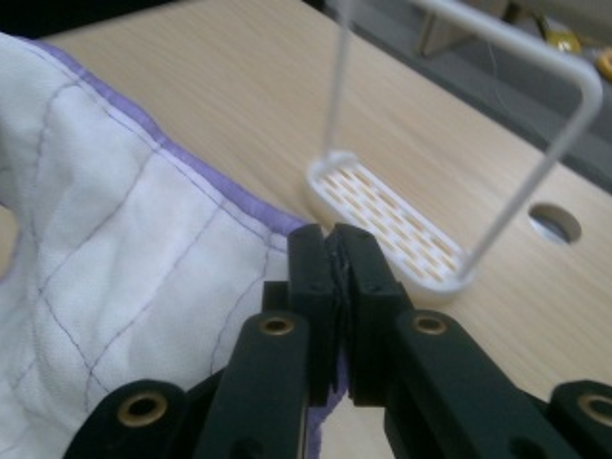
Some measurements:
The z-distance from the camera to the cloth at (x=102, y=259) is 15.4 centimeters.
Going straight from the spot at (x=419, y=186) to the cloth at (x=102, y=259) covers 31.7 centimeters.
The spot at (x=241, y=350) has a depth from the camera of 6.3 centimeters.
